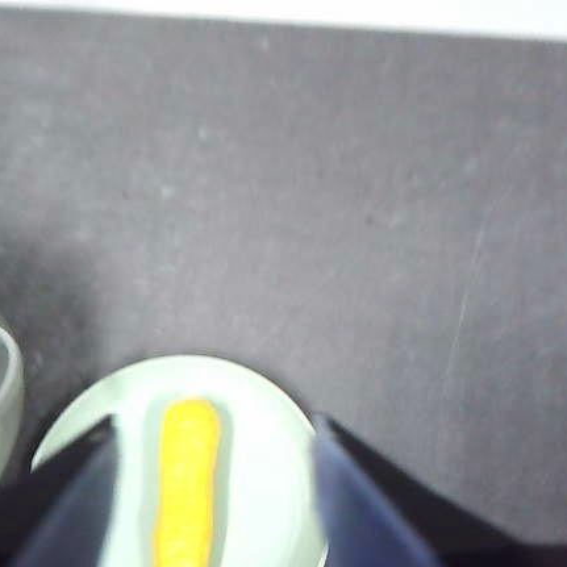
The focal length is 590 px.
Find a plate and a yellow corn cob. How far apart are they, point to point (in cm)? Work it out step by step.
Plate: pixel (269, 545), depth ≈ 37.8 cm
Yellow corn cob: pixel (190, 433), depth ≈ 38.2 cm
Difference across the image ≈ 8.6 cm
Depth difference = 38.2 - 37.8 = 0.4 cm
Total distance = √(difference across the image² + depth difference²) = √(8.6² + 0.4²) = 8.6 cm
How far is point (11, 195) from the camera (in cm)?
56.9
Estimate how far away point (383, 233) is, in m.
0.513
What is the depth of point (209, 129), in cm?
60.1
